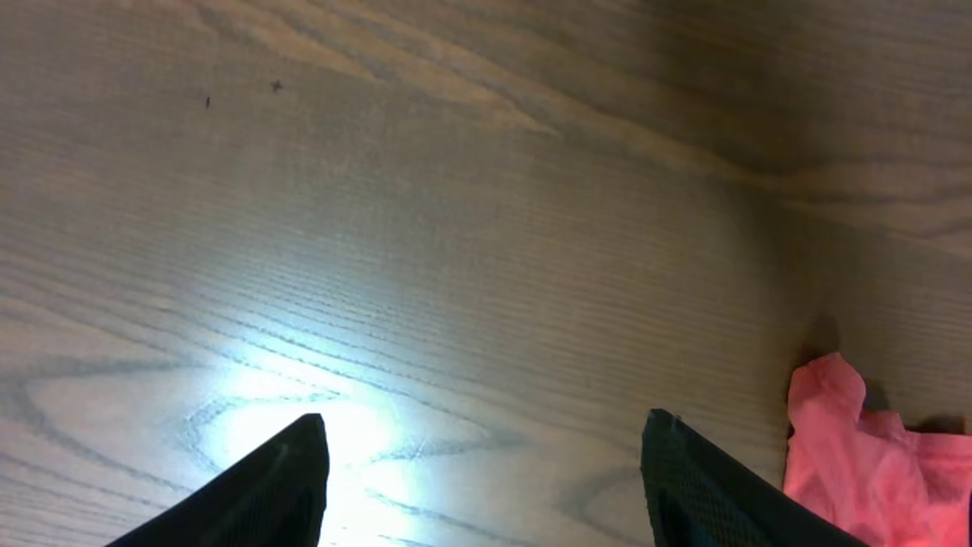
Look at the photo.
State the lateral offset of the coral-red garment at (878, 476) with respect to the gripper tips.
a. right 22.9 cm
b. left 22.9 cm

a. right 22.9 cm

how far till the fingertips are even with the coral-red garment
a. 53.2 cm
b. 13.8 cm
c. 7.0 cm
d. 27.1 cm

b. 13.8 cm

